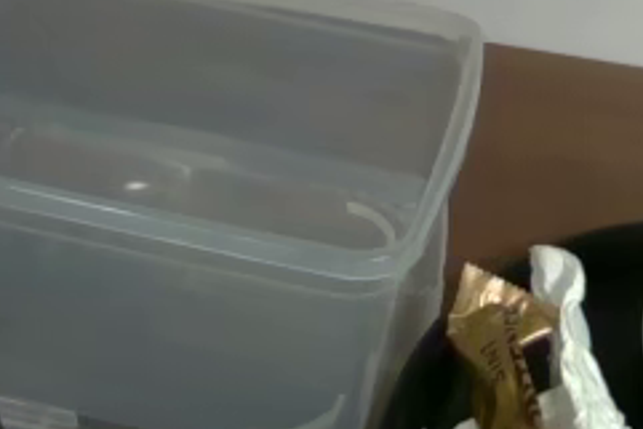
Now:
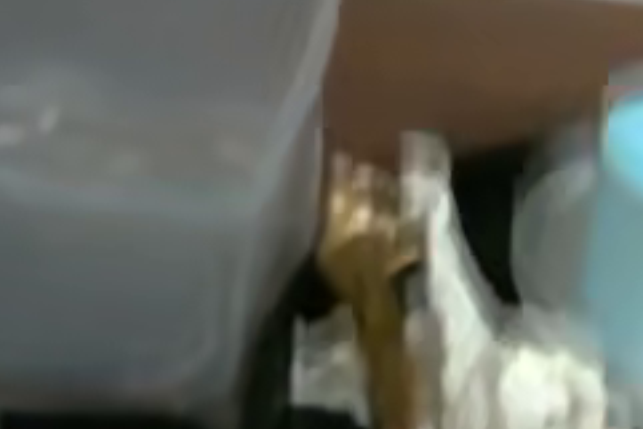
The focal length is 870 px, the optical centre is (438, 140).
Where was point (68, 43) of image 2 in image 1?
[210, 103]
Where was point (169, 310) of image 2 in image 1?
[301, 369]
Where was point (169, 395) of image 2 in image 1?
out of view
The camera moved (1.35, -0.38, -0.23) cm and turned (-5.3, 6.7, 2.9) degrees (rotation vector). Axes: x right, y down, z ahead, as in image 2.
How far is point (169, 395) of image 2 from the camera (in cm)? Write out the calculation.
Match in image 1: out of view, so can't triangulate
Estimated depth ≈ 28.7 cm
